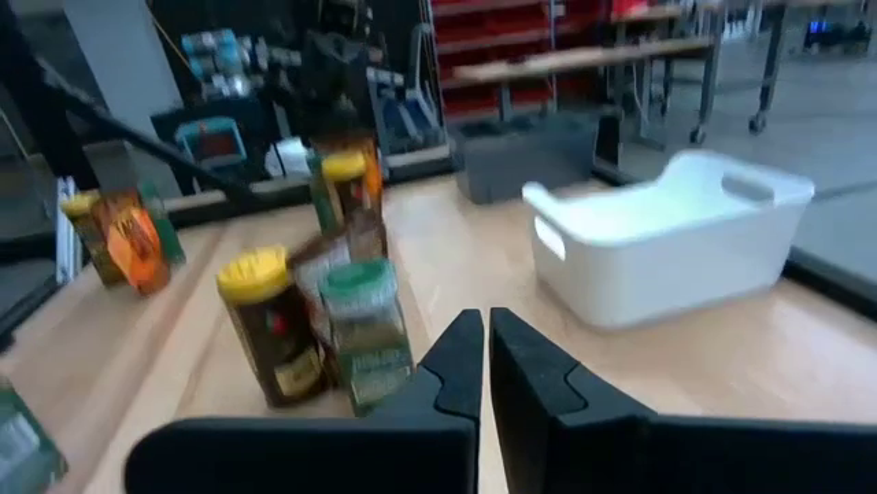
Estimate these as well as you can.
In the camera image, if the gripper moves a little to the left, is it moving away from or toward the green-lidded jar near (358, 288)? Toward.
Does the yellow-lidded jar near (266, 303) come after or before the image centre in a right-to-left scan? After.
